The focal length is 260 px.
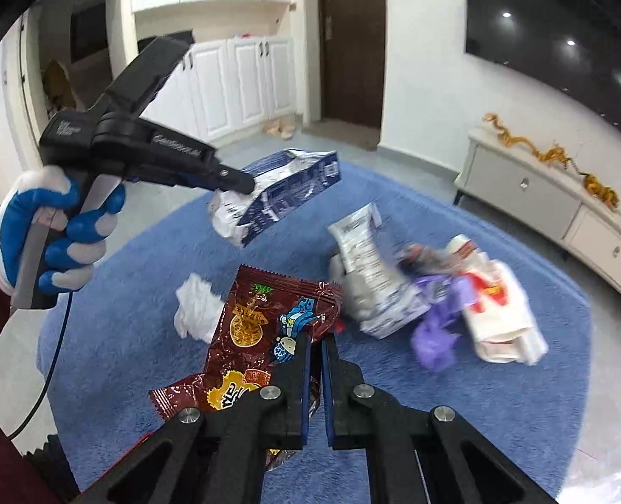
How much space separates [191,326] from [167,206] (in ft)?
4.463

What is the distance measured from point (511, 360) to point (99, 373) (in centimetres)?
38.9

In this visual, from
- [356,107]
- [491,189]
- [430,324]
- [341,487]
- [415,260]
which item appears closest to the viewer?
[341,487]

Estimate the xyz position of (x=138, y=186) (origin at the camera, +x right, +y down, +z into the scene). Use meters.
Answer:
(-1.256, -0.505, 1.581)

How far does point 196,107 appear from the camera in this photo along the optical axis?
5.097ft

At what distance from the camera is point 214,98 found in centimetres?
162.8

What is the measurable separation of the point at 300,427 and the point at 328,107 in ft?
8.913

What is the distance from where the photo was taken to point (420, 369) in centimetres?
17.8

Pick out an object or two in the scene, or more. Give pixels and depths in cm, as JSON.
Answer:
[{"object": "white paper bag", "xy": [499, 314], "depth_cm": 18.0}]

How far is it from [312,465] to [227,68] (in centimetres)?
220.3

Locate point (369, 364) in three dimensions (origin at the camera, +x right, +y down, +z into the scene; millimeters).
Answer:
(46, 87, 186)

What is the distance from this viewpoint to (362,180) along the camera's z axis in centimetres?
39.6

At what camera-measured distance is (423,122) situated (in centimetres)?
130.6

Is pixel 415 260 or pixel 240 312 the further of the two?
pixel 415 260

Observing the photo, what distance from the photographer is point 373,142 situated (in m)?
1.878

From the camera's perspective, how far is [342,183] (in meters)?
0.392

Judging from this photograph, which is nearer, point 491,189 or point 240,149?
point 491,189

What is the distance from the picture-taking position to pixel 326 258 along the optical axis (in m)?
0.276
